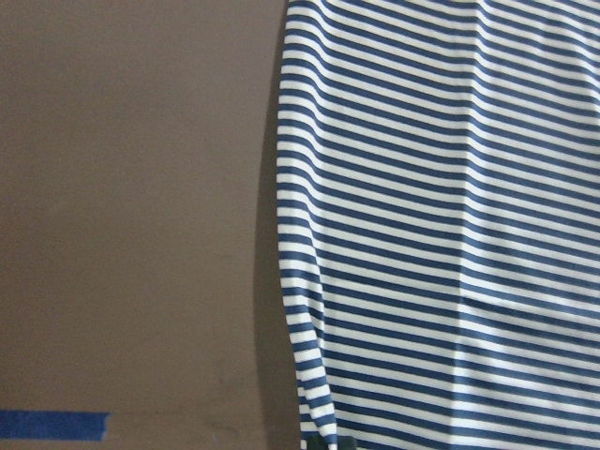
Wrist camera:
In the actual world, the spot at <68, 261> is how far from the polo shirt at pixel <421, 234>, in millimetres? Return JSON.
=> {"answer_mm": 140}
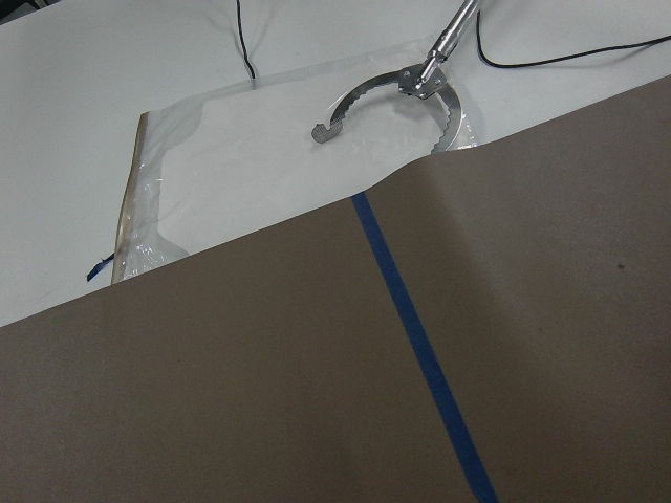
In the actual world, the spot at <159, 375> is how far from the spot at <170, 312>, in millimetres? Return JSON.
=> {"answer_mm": 42}
